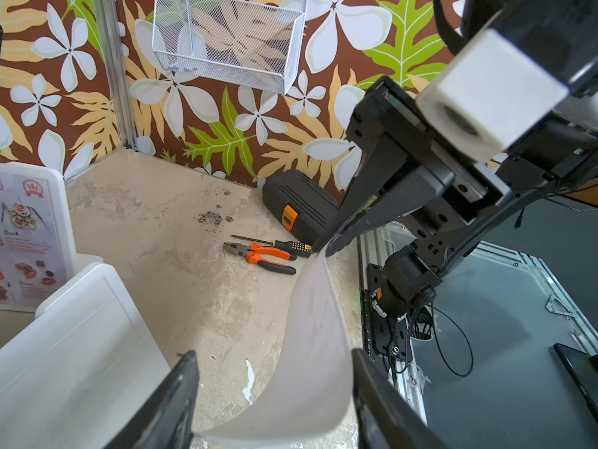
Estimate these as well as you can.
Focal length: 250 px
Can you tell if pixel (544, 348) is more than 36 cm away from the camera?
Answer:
yes
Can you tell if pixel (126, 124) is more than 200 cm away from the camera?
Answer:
no
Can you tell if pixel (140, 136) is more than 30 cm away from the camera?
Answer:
yes
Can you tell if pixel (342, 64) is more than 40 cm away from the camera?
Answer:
yes
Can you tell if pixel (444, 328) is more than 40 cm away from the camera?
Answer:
yes
